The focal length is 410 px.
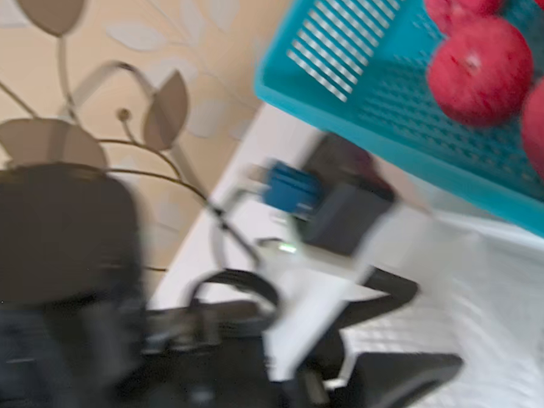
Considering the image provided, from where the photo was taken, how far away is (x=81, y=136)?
567 millimetres

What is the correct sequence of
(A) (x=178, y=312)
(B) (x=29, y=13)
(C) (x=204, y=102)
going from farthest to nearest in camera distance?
1. (C) (x=204, y=102)
2. (B) (x=29, y=13)
3. (A) (x=178, y=312)

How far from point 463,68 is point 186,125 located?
437mm

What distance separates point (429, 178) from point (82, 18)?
1.557ft

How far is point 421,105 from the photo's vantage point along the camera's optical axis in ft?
1.219

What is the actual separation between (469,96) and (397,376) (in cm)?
19.3

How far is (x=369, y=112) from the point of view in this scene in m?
0.412

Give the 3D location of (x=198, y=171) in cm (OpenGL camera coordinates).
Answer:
(-11.3, 4.9, -66.8)

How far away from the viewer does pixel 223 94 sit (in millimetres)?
639

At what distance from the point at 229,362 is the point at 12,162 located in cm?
49.1

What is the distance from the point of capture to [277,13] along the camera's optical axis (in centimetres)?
63.6

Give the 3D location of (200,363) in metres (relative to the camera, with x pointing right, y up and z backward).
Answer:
(-0.028, -0.061, -0.171)

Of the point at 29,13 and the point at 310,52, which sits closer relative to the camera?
the point at 310,52

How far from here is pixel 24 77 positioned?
514 mm

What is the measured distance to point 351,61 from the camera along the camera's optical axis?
1.413 feet

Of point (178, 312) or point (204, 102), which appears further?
point (204, 102)

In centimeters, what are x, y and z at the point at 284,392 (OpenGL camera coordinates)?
(0.6, -7.7, -17.8)

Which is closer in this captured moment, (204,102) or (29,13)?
(29,13)

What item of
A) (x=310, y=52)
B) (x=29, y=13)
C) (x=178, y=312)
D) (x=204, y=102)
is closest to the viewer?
(x=178, y=312)

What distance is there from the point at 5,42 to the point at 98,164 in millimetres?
166

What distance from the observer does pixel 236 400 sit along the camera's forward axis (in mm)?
172

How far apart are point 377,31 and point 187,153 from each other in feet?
1.112

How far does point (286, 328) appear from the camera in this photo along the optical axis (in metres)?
0.167
